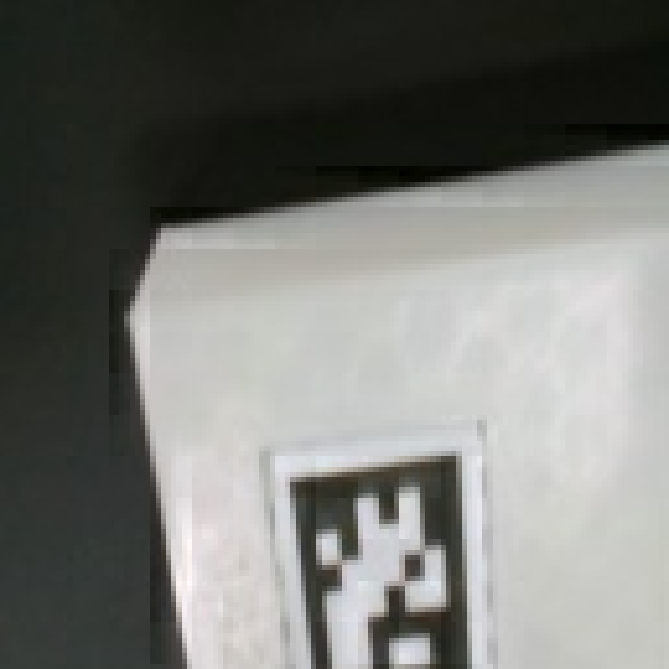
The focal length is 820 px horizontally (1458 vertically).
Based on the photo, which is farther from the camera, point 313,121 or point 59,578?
point 59,578

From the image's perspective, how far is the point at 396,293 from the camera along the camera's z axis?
0.09m

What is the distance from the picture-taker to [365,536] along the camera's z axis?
0.321 feet

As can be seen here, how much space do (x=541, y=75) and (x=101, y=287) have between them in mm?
56

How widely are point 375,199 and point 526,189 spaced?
0.02 m

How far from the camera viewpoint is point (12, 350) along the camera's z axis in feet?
0.36

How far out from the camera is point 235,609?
10.2 centimetres

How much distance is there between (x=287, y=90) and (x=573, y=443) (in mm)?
40

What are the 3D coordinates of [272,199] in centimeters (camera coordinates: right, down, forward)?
(-0.7, -0.9, 10.0)

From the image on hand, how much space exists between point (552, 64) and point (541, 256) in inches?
0.56

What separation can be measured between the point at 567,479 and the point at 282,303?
3.5 cm

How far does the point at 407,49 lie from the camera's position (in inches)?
3.70

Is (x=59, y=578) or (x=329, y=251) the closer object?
(x=329, y=251)

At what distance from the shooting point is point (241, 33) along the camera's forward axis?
0.10 m

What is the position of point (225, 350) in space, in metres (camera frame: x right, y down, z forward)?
(-0.012, 0.001, 0.093)

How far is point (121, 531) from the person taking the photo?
11.6 cm

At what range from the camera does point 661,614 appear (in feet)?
0.32

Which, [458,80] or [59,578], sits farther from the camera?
[59,578]

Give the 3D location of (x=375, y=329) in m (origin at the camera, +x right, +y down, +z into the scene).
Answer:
(0.005, 0.000, 0.091)

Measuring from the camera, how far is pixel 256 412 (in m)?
0.10
